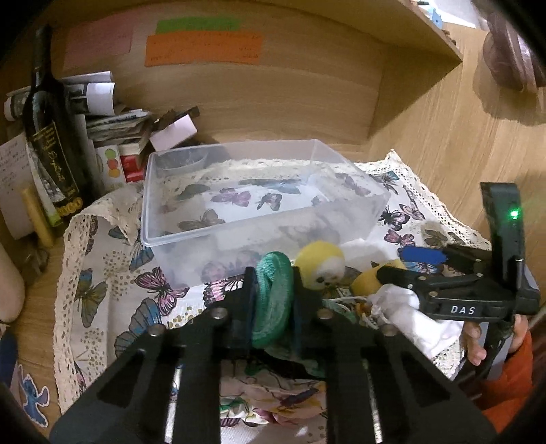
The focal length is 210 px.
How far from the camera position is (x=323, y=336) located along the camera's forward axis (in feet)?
0.222

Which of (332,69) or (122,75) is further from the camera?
(332,69)

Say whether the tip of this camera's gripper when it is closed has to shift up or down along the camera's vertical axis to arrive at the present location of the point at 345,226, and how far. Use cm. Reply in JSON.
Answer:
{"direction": "up", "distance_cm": 2.8}

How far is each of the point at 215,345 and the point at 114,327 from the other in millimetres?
143

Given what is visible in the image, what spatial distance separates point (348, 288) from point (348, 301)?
0.035 meters

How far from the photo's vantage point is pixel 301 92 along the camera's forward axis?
0.372m

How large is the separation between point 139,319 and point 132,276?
48mm

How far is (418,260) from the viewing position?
0.202 meters

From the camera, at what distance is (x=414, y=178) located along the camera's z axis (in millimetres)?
382

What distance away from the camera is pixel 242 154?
0.960ft

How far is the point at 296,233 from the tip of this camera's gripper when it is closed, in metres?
0.072

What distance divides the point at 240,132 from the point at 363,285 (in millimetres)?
350

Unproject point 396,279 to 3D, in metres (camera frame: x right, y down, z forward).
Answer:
(0.109, 0.052, 0.156)

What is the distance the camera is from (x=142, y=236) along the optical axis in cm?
12.6

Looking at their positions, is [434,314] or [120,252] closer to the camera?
[434,314]

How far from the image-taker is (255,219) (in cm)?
15.8

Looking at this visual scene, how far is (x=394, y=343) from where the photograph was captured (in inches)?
2.19

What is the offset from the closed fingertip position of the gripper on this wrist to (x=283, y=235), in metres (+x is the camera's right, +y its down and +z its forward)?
(0.010, -0.021, 0.057)

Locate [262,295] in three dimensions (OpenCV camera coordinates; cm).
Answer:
(-0.5, 3.6, 9.7)

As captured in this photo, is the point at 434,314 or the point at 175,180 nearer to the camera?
the point at 434,314

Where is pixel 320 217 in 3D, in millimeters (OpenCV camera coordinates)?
(44, -2, 192)

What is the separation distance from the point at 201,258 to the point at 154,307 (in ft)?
0.218

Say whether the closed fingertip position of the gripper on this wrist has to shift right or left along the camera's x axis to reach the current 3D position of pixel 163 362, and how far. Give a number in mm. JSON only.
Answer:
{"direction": "left", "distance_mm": 37}

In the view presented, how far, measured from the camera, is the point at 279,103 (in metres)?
0.375

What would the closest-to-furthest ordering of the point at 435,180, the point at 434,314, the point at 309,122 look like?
the point at 434,314
the point at 435,180
the point at 309,122

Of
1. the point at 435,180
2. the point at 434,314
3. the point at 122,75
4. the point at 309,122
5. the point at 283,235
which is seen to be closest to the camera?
the point at 434,314

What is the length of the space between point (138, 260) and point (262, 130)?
1.099 feet
